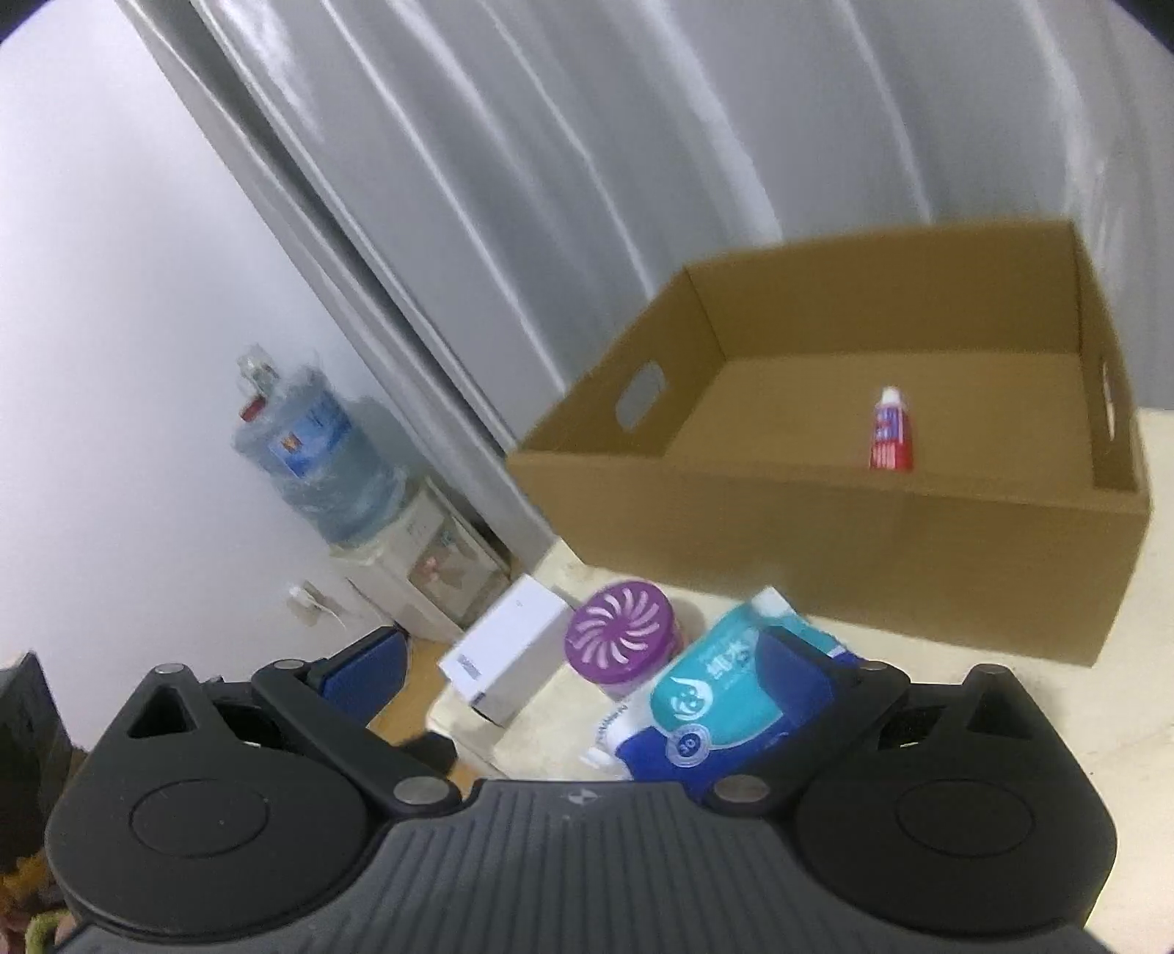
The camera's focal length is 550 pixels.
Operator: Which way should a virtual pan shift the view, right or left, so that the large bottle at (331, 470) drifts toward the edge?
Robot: Right.
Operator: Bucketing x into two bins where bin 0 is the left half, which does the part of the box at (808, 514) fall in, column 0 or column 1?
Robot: Column 1.
